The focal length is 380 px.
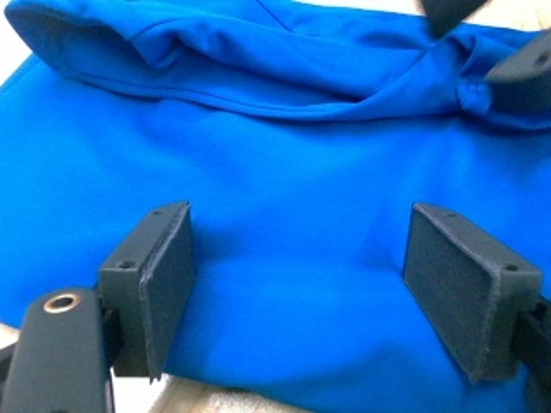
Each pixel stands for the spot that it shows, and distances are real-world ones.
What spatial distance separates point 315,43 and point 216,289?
9.5 cm

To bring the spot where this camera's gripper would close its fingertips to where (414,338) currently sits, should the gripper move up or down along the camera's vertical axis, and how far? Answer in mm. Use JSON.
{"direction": "down", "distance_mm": 22}

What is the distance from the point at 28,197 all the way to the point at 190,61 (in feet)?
0.24

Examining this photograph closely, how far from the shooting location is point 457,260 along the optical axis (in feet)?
0.24

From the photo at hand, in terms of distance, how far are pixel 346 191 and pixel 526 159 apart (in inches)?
2.63

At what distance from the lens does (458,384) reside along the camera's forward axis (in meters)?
0.08

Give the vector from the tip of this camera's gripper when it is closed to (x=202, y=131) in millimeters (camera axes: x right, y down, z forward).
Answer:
(-31, -32, 6)

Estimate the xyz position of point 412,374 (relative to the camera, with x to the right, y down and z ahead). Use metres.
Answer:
(0.032, 0.039, 0.088)

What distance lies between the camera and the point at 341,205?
0.10 metres

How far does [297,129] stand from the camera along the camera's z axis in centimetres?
12.4

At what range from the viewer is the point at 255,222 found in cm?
9.9

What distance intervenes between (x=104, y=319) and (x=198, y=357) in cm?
2.7

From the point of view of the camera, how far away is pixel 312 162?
4.37 inches

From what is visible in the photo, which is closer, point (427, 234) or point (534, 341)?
point (534, 341)

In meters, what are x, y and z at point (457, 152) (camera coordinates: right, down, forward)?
(0.060, -0.018, 0.123)

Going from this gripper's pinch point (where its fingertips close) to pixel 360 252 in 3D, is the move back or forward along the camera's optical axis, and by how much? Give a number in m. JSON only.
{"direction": "back", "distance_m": 0.017}

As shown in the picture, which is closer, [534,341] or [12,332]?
[534,341]

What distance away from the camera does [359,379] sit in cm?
9.0

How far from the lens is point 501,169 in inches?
4.75

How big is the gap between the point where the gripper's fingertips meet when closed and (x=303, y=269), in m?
0.02

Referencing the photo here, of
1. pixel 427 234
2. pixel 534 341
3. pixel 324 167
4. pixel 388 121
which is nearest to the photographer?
pixel 534 341

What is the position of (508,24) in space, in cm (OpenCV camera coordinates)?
(11.0, -8.6, 17.7)

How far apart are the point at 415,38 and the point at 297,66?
64mm

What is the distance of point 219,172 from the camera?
4.25 inches

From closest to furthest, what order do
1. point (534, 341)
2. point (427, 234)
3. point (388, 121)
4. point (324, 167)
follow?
1. point (534, 341)
2. point (427, 234)
3. point (324, 167)
4. point (388, 121)

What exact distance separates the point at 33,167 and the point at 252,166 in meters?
0.06

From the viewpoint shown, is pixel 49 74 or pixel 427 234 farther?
pixel 49 74
